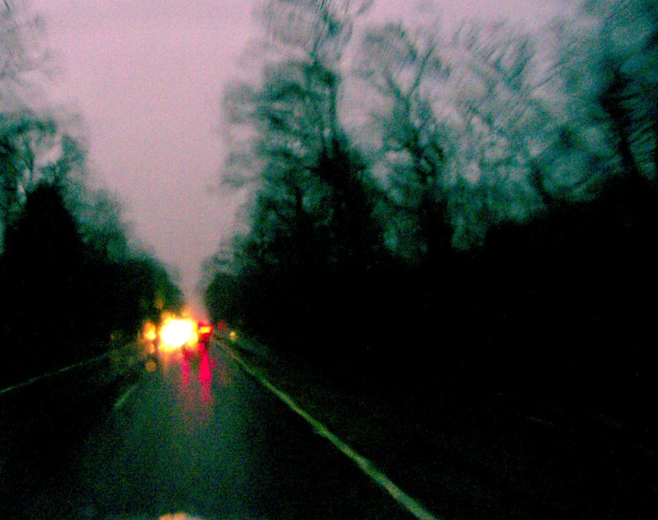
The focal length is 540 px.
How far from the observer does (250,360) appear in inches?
882

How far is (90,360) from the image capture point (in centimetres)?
2253

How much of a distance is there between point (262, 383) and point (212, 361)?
1555cm

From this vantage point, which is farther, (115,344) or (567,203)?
(115,344)

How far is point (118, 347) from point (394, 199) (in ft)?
68.3

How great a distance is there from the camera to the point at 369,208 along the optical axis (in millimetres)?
28355

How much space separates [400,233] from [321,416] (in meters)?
16.3

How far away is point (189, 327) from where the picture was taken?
28.9 meters

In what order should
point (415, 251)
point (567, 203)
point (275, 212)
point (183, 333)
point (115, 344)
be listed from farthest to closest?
1. point (275, 212)
2. point (115, 344)
3. point (183, 333)
4. point (415, 251)
5. point (567, 203)

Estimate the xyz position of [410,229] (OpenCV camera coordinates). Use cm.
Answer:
(363, -132, 2712)

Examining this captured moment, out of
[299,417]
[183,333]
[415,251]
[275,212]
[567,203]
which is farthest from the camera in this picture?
[275,212]

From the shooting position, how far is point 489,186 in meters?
19.0

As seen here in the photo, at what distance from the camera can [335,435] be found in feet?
24.1

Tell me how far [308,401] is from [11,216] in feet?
77.1

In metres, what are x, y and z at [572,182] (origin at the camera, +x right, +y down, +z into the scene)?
(6.36, -1.97, 17.10)

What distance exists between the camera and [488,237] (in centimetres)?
1819

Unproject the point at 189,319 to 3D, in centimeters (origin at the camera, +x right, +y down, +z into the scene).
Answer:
(-747, 315, 2877)

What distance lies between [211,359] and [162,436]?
22542 millimetres

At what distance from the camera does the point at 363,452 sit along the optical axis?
6.61m

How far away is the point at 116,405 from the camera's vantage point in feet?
30.7

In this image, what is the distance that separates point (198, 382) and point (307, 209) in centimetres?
1989

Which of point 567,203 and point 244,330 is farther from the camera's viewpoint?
point 244,330
